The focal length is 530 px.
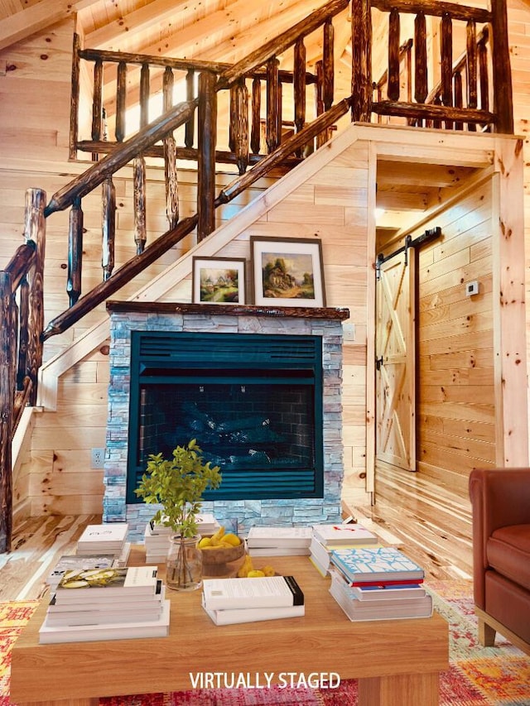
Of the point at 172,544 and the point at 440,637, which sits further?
the point at 172,544

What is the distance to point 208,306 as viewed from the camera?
2928 mm

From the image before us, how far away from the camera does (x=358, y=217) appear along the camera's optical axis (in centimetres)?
374

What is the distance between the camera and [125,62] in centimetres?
400

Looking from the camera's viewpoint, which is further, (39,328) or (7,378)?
(39,328)

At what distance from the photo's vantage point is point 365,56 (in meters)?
3.83

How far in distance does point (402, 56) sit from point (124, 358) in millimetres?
5503

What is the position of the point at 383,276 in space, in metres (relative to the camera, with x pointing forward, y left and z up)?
(6.45, -1.43, 0.92)

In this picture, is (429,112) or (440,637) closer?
(440,637)

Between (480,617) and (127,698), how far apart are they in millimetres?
1129

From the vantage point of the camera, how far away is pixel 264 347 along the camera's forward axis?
304 cm

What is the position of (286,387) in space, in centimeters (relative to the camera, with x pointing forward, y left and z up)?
(312, -12, -20)

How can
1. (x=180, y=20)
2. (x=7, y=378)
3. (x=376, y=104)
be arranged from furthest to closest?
1. (x=180, y=20)
2. (x=376, y=104)
3. (x=7, y=378)

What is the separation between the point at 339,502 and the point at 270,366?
0.88m

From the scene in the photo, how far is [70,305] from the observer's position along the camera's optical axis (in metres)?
3.48

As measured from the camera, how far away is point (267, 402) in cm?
312

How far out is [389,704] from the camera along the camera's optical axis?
1.07 metres

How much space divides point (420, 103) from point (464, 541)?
3119 millimetres

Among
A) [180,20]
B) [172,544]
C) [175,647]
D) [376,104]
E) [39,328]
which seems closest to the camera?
[175,647]

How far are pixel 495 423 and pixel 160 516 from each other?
3.26 m

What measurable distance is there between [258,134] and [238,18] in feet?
7.95

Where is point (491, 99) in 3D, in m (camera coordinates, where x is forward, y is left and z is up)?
(4.28, -1.82, 2.04)

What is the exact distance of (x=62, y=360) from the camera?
336cm
